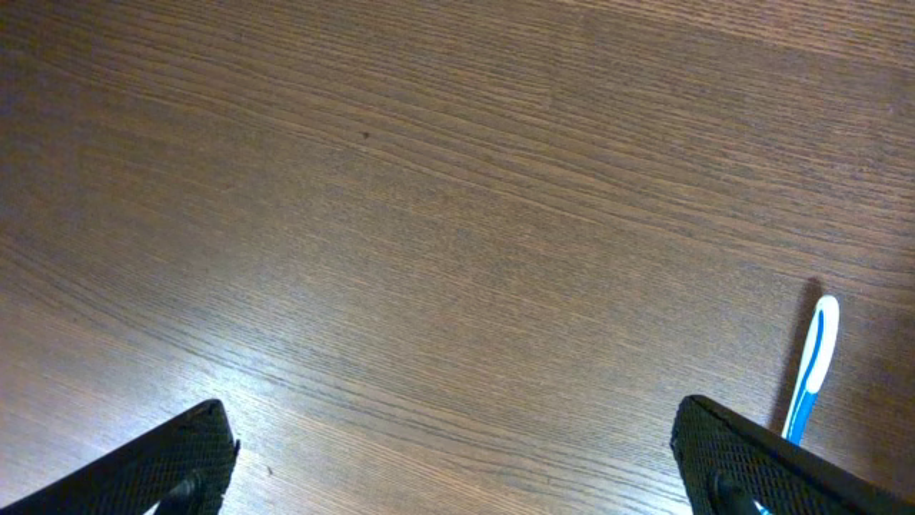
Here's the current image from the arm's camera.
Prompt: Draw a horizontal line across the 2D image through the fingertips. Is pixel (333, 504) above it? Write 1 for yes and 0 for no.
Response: 0

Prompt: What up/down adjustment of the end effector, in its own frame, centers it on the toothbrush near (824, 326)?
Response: 6.0 centimeters down

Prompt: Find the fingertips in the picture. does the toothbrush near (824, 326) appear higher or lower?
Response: higher

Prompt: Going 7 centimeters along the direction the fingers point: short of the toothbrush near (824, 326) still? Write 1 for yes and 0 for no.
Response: 1

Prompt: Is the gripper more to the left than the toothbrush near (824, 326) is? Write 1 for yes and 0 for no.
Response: 1

